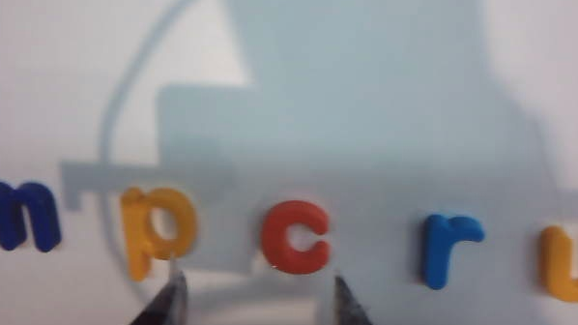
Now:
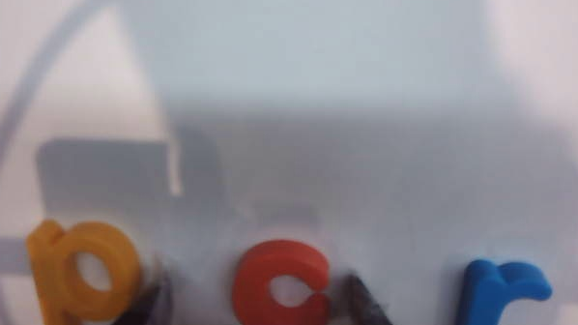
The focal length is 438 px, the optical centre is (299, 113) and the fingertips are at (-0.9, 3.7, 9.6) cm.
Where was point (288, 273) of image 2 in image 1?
[300, 221]
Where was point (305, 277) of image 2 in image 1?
[312, 225]
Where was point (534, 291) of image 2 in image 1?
[472, 235]
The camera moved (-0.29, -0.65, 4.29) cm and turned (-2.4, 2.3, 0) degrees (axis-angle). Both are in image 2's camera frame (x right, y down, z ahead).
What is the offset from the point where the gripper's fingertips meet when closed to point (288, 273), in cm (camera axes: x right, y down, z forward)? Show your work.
In image 1: (300, 221)
Lens distortion: small
Without the rotation = (300, 221) rotated by (2.4, -2.3, 0) degrees = (282, 202)
Disparity in y = 202 - 273 = -71 px
Pixels from centre = 202 - 113 = 89 px
Depth = (focal length · move down - pixels from centre · move ahead) / disparity = (438 · (-0.65) - 89 · 4.29) / (-71) = (-284.7 - 381.81) / (-71) = -666.51 / (-71) = 9.4 cm
Right of the camera = (x - centre x) · depth / focal length = (288 - 299) · 9.4 / 438 = -0.2 cm
Down from the camera = (y - centre y) · depth / focal length = (273 - 113) · 9.4 / 438 = 3.4 cm
From the fingertips = (right, down, depth) - fingertips = (-0.2, 3.4, 9.4) - (-0.9, 3.7, 9.6) = (0.7, -0.3, -0.2) cm
If I closed now, would that point be between the fingertips? yes
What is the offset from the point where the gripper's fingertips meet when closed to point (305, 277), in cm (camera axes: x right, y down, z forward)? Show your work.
In image 1: (312, 225)
Lens distortion: small
Without the rotation = (312, 225) rotated by (2.4, -2.3, 0) degrees = (294, 206)
Disparity in y = 206 - 277 = -71 px
Pixels from centre = 206 - 113 = 93 px
Depth = (focal length · move down - pixels from centre · move ahead) / disparity = (438 · (-0.65) - 93 · 4.29) / (-71) = (-284.7 - 398.97) / (-71) = -683.67 / (-71) = 9.6 cm
Right of the camera = (x - centre x) · depth / focal length = (305 - 299) · 9.6 / 438 = 0.1 cm
Down from the camera = (y - centre y) · depth / focal length = (277 - 113) · 9.6 / 438 = 3.6 cm
From the fingertips = (right, down, depth) - fingertips = (0.1, 3.6, 9.6) - (-0.9, 3.7, 9.6) = (1.0, -0.1, 0.0) cm
If I closed now, would that point be between the fingertips? yes
